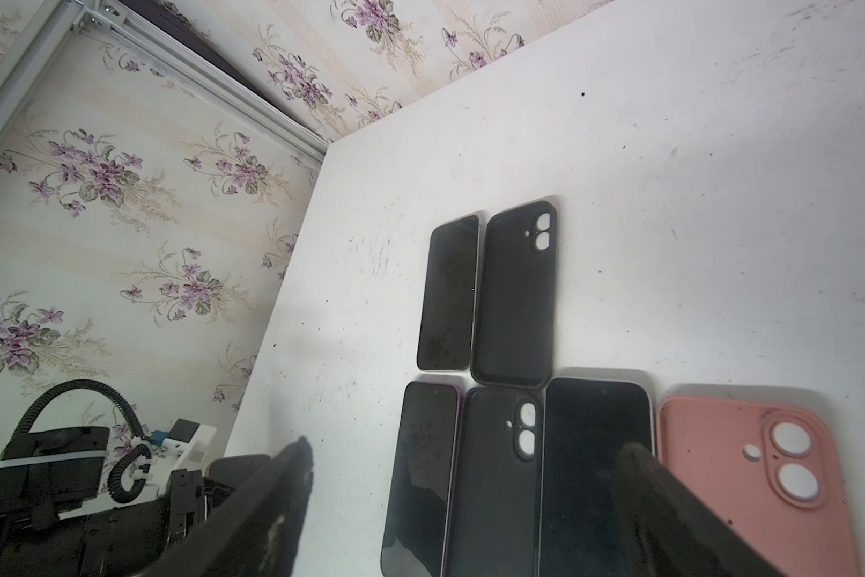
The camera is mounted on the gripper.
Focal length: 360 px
How far laterally do the gripper fingers have to travel to be aligned with the pink phone case located at (797, 528)? (in centimeters) No need to be exact. Return JSON. Count right as positive.

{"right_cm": 16}

Measure the gap from the fingertips to the exposed phone located at (443, 351). (in centimeters) No need to be exact. Return JSON.

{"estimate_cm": 25}

In the direction the fingers point, how far is the pink phone case located at (797, 528) ahead of the jaws? (in centimeters) No need to be exact. Return JSON.

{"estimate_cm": 3}

